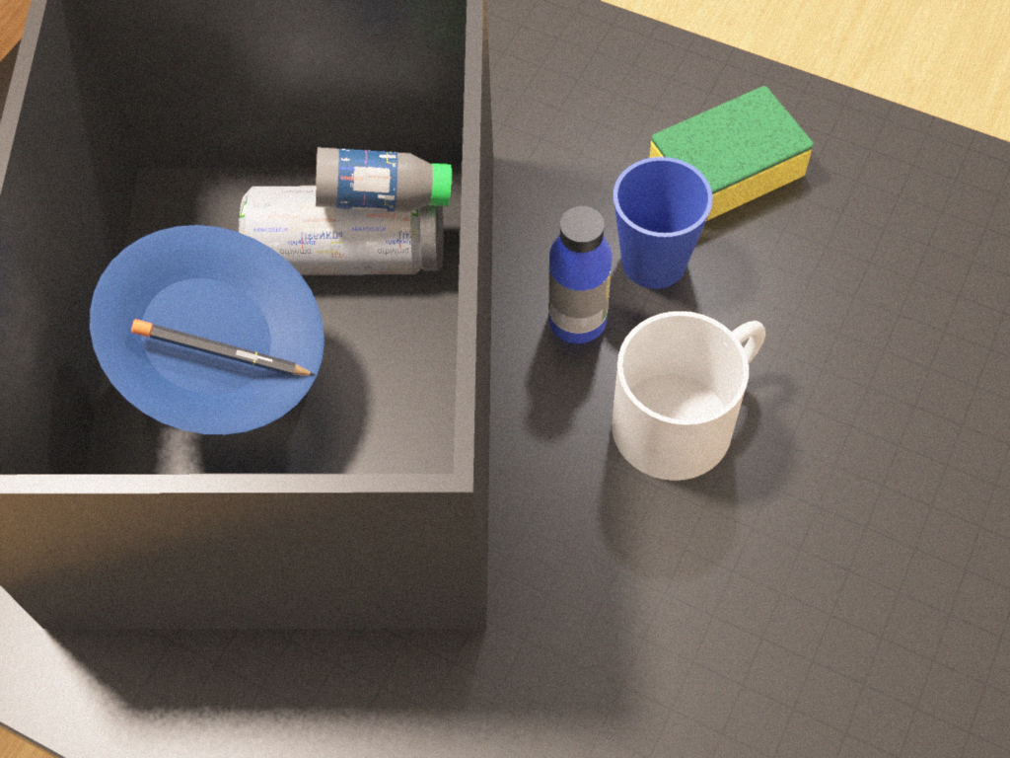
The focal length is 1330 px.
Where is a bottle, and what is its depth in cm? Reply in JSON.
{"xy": [379, 181], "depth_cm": 94.0}
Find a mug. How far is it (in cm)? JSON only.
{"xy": [682, 387], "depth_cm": 97.6}
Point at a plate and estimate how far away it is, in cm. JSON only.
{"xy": [213, 306], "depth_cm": 91.7}
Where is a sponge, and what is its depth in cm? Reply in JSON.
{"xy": [739, 148], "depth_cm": 103.8}
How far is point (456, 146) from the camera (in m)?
1.061
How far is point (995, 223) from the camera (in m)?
1.046
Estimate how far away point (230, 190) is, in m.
1.074
